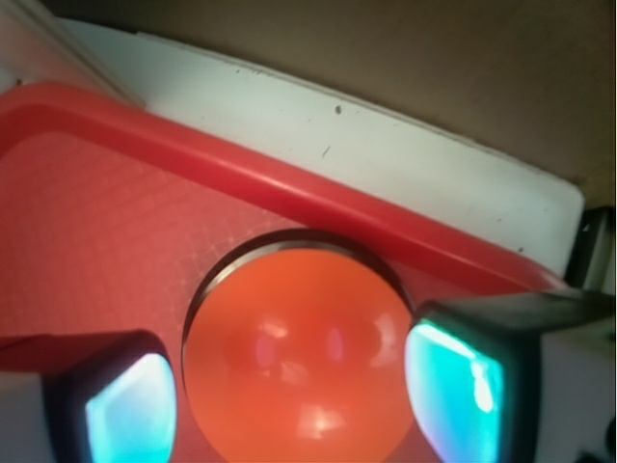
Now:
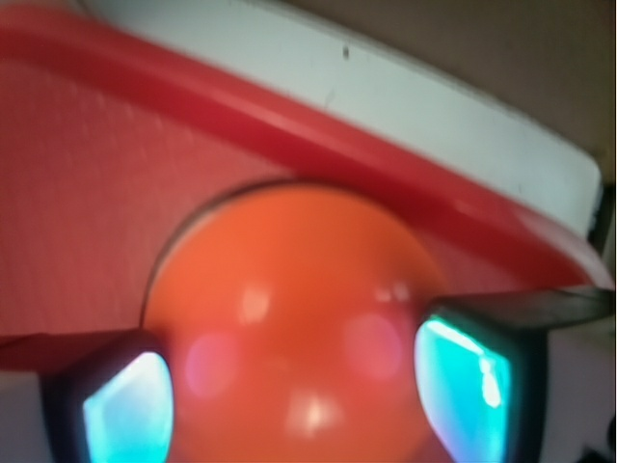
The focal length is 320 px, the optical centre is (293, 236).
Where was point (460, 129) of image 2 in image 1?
[442, 171]
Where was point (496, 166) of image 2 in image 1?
[476, 201]
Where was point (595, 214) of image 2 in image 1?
[577, 235]
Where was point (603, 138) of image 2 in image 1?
[582, 167]
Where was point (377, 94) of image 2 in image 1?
[366, 145]
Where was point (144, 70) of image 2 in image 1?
[170, 144]
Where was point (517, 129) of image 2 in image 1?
[496, 166]
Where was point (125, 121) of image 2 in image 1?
[157, 182]
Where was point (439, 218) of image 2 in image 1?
[421, 254]
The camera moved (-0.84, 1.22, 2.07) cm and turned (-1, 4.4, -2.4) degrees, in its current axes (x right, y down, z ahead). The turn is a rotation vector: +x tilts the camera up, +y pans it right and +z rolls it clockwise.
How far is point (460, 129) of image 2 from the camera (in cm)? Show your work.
Match in image 1: (442, 171)
Lens distortion: small
Corrected for the turn = (442, 171) rotated by (1, -4.4, 2.4) degrees = (416, 173)
Shift in x = 416 - 460 = -44 px
Pixels from centre = 416 - 293 = 123 px
Depth = (focal length * move right - pixels from centre * move ahead) / shift = (320 * (-0.84) - 123 * 2.07) / (-44) = (-268.8 - 254.61) / (-44) = -523.41 / (-44) = 11.9 cm
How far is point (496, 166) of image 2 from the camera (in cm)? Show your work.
Match in image 1: (476, 201)
Lens distortion: too large to triangulate
Depth by eye ~ 11.5 cm
